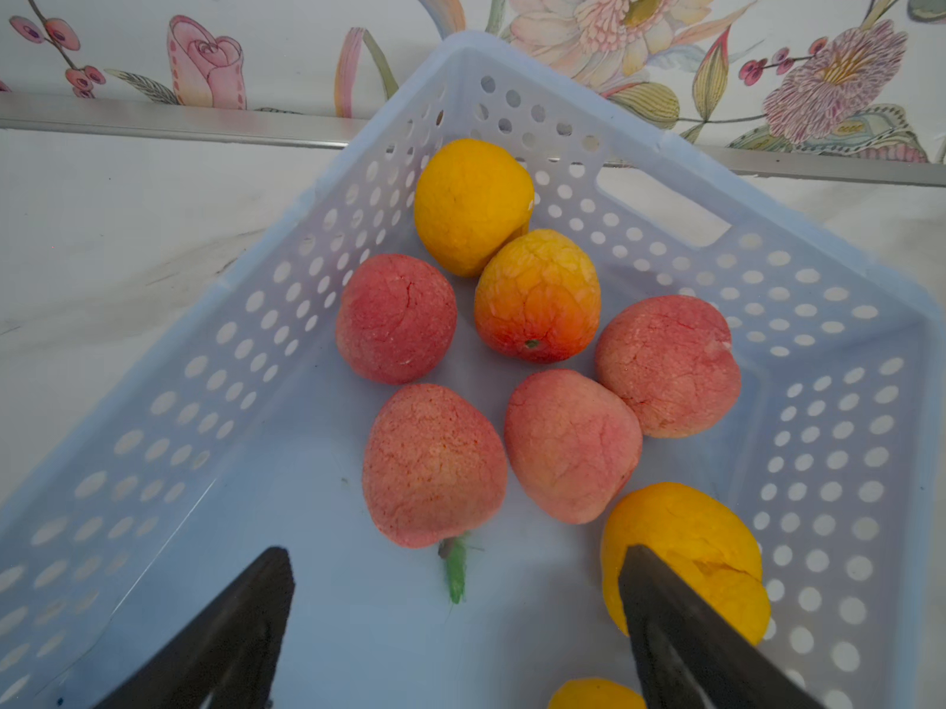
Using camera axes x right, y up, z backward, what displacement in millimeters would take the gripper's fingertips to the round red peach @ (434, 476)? (-9, 6, -48)
